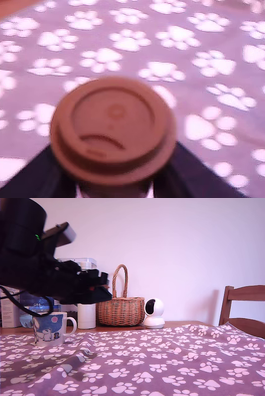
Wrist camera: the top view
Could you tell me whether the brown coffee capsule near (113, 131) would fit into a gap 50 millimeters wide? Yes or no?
Yes.
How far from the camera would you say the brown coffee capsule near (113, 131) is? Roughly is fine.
About 11 centimeters.
